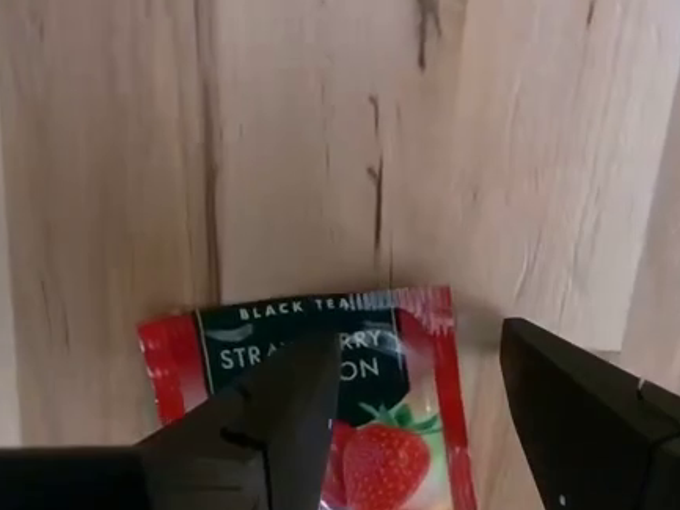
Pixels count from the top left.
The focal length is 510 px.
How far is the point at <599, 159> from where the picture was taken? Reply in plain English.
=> 9.7 centimeters.
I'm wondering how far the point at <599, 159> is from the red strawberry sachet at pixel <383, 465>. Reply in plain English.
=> Roughly 7.7 centimeters in a straight line.
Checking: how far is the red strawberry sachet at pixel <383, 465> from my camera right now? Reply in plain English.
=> Estimated at 10.6 centimeters.
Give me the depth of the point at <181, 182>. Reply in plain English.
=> About 10.1 centimeters from the camera.
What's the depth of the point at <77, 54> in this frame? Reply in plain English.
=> 9.7 centimeters from the camera.
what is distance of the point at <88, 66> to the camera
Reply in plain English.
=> 9.7 centimeters from the camera.
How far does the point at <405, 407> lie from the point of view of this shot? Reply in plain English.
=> The camera is 10.4 centimeters from the point at <405, 407>.
